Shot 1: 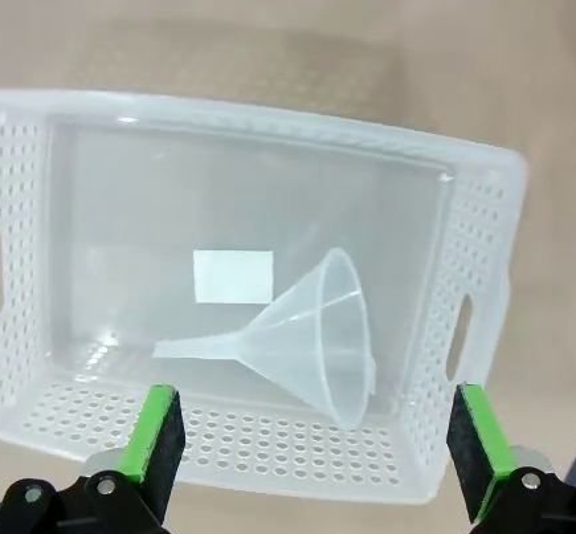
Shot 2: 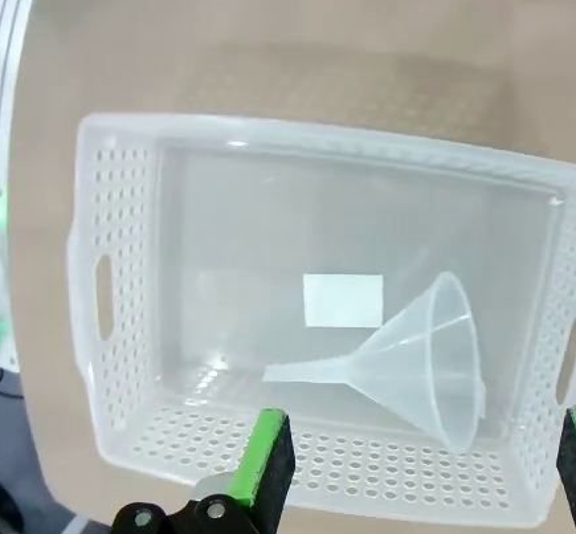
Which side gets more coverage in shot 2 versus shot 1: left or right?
left
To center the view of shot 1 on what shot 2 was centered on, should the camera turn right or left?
left
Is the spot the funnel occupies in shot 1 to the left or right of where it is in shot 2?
left
